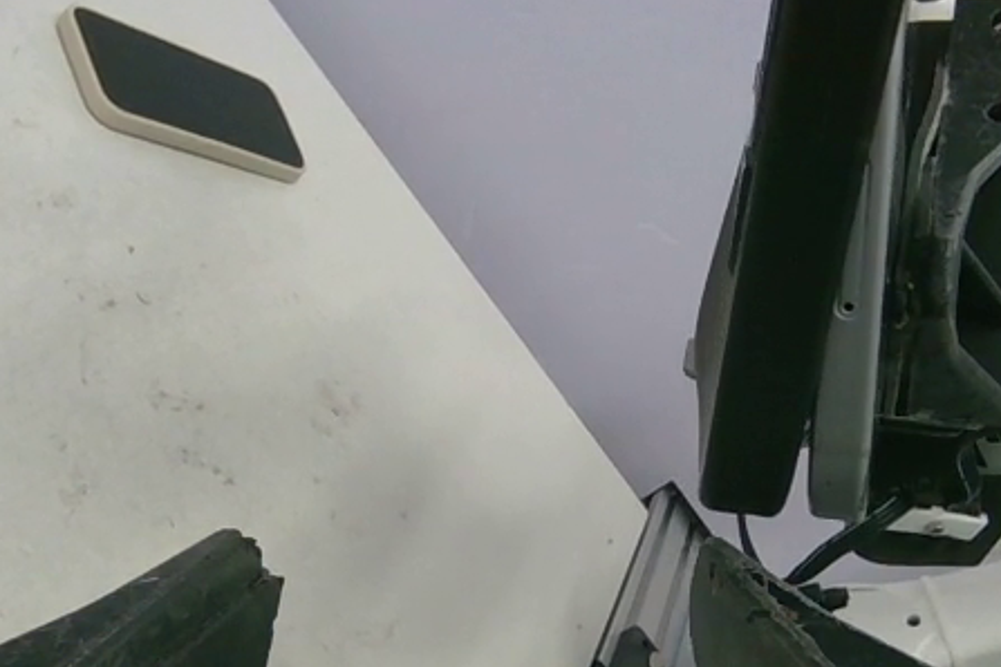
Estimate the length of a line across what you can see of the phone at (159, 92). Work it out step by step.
Physical size ≈ 14.9 cm
Edges: (65, 54), (301, 151)
Size in pixels = √((301 − 65)² + (151 − 54)²) = 255 px
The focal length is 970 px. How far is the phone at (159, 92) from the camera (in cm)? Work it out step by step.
Distance from the camera = focal length × physical size ÷ size in pixels = 970 × 14.9 ÷ 255 = 56.7 cm
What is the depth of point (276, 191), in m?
0.586
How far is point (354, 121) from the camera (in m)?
0.719
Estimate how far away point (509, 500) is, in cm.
62.1
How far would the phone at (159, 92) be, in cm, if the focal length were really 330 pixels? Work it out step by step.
Distance from the camera = focal length × physical size ÷ size in pixels = 330 × 14.9 ÷ 255 = 19.3 cm
